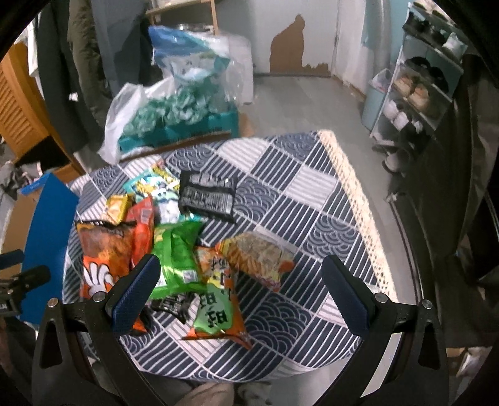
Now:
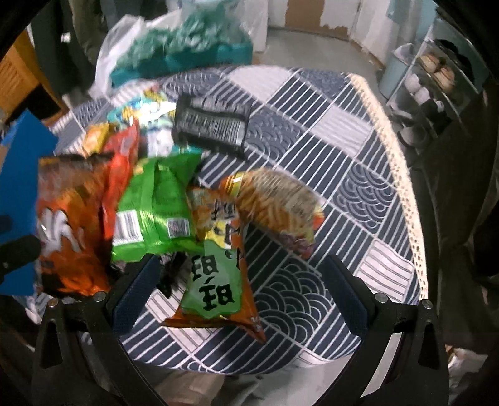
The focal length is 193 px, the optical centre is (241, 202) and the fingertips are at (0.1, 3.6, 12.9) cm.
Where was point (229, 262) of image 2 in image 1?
[223, 296]
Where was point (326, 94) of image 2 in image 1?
[297, 157]
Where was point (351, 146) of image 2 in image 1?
[317, 201]
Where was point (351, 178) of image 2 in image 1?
[318, 228]
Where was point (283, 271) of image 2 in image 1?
[266, 303]
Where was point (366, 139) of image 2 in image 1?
[331, 192]
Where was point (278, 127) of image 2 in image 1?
[259, 193]
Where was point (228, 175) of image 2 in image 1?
[221, 237]
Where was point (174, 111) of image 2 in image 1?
[178, 186]
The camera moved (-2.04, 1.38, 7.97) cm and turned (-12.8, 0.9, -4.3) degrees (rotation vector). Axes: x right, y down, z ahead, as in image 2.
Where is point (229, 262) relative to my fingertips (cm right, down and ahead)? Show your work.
Match in image 1: (223, 296)
Lens distortion: too large to triangulate
Depth by eye ≈ 13.3 cm
Right of the camera ≈ -0.8 cm
Down from the camera ≈ 4.3 cm
Offset = (right, down, depth) − fingertips = (-0.8, 4.3, 13.3) − (0.1, 3.6, 12.9) = (-0.9, 0.7, 0.4) cm
Between the fingers? yes
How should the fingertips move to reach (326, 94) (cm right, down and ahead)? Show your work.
Match in image 1: (297, 157)
Lens distortion: too large to triangulate
Depth by eye ≈ 24.1 cm
Right of the camera ≈ 12.9 cm
Down from the camera ≈ -16.4 cm
Offset = (right, down, depth) − fingertips = (12.9, -16.4, 24.1) − (0.1, 3.6, 12.9) = (12.8, -20.0, 11.2) cm
Between the fingers? no
